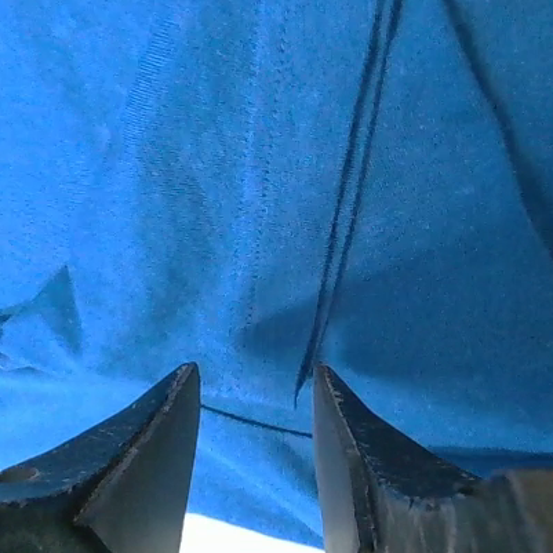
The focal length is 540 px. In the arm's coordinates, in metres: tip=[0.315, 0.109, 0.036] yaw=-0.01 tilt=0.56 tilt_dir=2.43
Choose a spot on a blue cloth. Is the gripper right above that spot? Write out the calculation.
Blue cloth: pixel (91, 186)
Where the gripper would land: (287, 340)
Gap right in the image ≈ -0.067 m
Gap up in the image ≈ 0.039 m
Image right, in the arm's axes = (cos(yaw), sin(yaw)) = (cos(-0.01), sin(-0.01)) = (1.000, -0.010)
Image up, in the arm's axes = (-sin(yaw), cos(yaw)) = (0.010, 1.000)
Move = gap right × image right + gap up × image up = -0.067 × (1.000, -0.010) + 0.039 × (0.010, 1.000) = (-0.067, 0.040) m
Target = tip + move = (0.315, 0.109) + (-0.067, 0.040) = (0.248, 0.149) m
Length of the move = √((-0.067)² + 0.040²) = 0.078 m
Lined up (within 0.02 m)? 0.078 ≥ 0.02, so no
